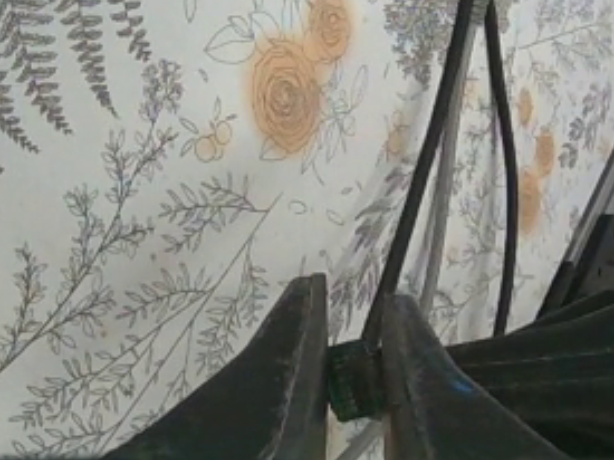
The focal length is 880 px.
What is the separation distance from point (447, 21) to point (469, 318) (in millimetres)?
154

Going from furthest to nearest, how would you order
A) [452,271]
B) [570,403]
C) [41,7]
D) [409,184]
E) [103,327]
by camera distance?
[452,271], [409,184], [103,327], [41,7], [570,403]

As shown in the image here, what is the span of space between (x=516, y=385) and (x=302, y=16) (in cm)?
21.5

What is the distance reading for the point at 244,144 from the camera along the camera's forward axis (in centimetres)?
32.1

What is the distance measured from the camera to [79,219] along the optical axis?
0.268 meters

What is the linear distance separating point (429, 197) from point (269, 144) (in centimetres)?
11.8

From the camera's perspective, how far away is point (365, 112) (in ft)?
1.246

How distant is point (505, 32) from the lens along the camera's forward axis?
0.482 meters

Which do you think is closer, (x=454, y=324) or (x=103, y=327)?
(x=103, y=327)

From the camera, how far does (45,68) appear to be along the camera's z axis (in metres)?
0.256

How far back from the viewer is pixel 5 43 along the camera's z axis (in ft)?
0.806

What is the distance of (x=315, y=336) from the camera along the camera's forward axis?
0.118m

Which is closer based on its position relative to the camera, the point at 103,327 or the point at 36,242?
the point at 36,242

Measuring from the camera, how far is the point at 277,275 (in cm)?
33.9

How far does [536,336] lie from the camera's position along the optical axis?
16.8 centimetres

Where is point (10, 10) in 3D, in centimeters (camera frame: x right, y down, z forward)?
(-8.2, -6.1, 24.6)

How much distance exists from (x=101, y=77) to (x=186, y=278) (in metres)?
0.073

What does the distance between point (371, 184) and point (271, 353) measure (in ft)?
0.919

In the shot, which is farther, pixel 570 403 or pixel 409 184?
pixel 409 184

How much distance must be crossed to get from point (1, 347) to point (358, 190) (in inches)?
6.84

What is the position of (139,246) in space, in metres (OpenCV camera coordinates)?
(-0.053, 0.005, 0.286)

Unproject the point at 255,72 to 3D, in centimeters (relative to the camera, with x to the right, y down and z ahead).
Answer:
(-1.9, -5.8, 32.4)

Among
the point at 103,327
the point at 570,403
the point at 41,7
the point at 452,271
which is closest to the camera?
the point at 570,403
